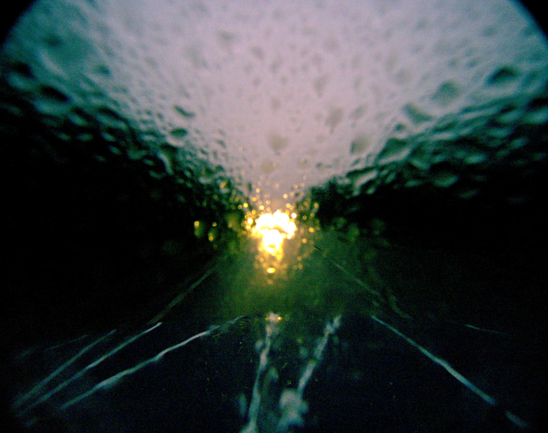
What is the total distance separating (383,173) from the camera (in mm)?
23096

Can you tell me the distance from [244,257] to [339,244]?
5.64m

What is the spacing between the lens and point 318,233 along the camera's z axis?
18061 mm

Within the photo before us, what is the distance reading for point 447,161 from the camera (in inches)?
501

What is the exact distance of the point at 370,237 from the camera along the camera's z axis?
45.5 ft

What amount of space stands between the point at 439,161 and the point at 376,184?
7.87 metres

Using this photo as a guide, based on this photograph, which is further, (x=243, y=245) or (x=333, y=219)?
(x=333, y=219)

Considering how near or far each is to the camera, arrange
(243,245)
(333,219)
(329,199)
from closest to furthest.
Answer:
(243,245) < (333,219) < (329,199)

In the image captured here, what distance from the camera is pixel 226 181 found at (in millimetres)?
67212

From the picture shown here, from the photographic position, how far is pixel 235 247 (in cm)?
1075

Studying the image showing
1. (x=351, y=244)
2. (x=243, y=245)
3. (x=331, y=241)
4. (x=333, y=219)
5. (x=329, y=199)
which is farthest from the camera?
(x=329, y=199)

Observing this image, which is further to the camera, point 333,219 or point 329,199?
point 329,199

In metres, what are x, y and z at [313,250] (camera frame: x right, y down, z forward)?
(1.84, 1.52, 9.26)

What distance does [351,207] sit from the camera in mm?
27828

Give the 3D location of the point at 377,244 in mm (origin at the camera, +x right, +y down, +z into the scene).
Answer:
(5593, 1391, 10501)

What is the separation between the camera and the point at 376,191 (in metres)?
19.5

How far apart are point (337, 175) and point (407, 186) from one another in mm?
20183

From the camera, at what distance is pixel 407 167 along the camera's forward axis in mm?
16062

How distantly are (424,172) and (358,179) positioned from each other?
14.1m

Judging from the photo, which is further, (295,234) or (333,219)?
(333,219)

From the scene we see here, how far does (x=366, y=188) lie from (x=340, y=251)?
18.1m

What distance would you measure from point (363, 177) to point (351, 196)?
388cm

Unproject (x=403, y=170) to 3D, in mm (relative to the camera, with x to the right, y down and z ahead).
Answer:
(11370, -4230, 16975)
